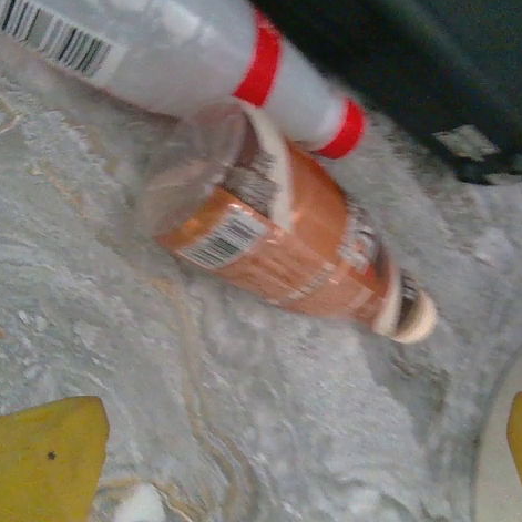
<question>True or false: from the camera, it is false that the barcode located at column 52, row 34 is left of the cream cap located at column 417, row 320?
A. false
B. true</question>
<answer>A</answer>
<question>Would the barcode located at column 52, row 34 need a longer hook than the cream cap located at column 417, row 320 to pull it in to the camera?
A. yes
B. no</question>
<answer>B</answer>
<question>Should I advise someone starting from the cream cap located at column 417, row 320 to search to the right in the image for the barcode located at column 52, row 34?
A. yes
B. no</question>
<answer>B</answer>
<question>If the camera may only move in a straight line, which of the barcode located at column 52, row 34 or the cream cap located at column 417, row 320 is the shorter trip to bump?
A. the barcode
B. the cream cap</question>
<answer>A</answer>
